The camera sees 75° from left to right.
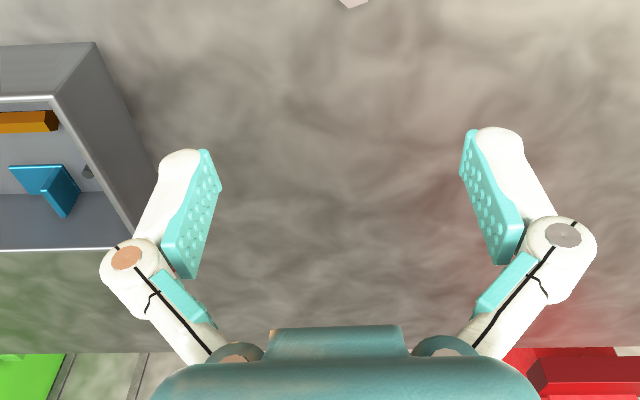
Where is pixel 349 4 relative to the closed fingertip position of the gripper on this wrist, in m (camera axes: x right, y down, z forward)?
(0.012, -0.096, 0.110)

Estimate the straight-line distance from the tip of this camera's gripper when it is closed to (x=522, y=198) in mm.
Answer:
50

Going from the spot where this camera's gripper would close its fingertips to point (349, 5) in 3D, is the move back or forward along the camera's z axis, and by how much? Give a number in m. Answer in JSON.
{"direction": "forward", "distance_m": 0.110}

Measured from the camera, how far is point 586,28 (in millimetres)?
244

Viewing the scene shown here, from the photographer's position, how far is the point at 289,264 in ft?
1.407

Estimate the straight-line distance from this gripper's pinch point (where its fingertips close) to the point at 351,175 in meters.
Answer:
0.216

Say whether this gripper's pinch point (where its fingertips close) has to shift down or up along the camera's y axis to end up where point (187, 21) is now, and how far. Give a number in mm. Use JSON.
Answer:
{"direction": "up", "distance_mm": 92}

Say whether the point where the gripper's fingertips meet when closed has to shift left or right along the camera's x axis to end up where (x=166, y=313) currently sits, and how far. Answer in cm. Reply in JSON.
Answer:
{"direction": "left", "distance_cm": 3.5}

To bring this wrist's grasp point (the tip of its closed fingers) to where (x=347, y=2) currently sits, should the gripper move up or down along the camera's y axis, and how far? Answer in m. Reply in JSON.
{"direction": "up", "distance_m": 0.096}

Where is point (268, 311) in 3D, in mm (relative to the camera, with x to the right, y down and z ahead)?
(-62, 135, 504)

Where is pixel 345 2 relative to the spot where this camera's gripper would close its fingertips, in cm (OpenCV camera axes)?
(0.9, -9.6, 10.9)

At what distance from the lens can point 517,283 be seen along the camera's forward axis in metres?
0.079

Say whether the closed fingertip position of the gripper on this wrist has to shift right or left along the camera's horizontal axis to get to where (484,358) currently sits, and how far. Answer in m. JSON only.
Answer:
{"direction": "right", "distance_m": 0.019}

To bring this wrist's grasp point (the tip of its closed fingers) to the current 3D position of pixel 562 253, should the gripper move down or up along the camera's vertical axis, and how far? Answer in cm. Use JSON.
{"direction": "down", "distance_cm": 2.3}

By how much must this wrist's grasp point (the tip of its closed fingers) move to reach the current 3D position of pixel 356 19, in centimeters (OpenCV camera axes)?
(1.7, -9.3, 12.2)

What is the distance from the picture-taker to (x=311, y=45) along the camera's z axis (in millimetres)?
253

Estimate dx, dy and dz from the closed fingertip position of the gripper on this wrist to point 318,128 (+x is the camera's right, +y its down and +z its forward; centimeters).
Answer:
(-0.6, -3.9, 18.0)

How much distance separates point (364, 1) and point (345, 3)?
10 millimetres
